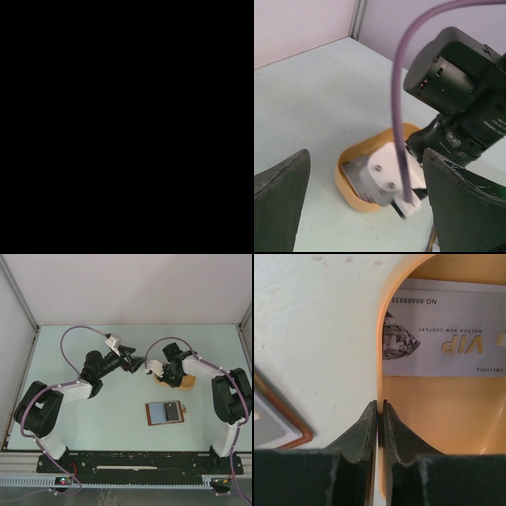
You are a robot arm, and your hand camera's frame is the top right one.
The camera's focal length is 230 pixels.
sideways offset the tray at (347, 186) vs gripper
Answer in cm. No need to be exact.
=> Close to 3 cm left.
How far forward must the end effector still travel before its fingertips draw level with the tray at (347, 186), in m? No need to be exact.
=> The tray at (347, 186): 0.06 m.
